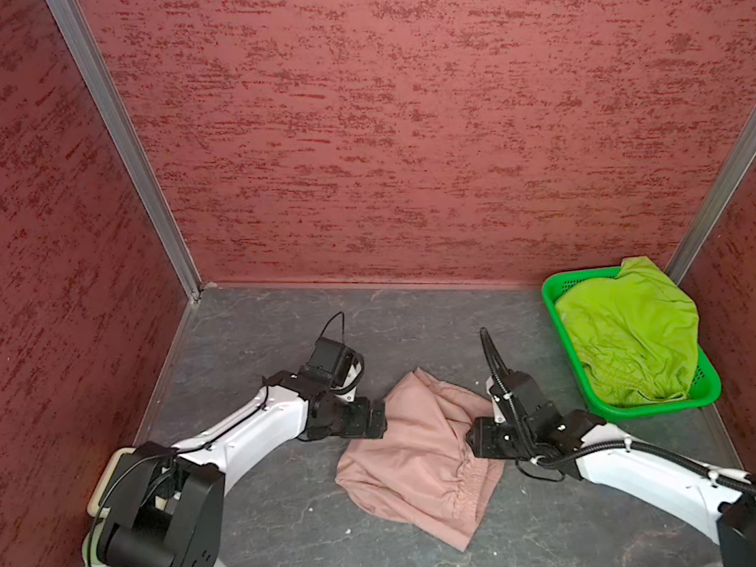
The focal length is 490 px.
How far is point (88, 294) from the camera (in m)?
0.869
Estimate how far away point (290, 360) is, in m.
1.095
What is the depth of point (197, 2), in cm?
78.3
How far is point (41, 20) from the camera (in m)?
0.756
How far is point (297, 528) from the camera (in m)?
0.865
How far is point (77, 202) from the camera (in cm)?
83.9
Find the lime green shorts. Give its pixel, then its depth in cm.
(633, 334), 108.9 cm
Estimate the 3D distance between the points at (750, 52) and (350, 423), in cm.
93.2
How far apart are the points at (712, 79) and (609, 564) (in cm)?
86.9
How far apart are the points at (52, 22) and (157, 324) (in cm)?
57.7
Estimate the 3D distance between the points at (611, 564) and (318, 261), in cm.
88.3
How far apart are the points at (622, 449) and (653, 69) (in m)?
0.689
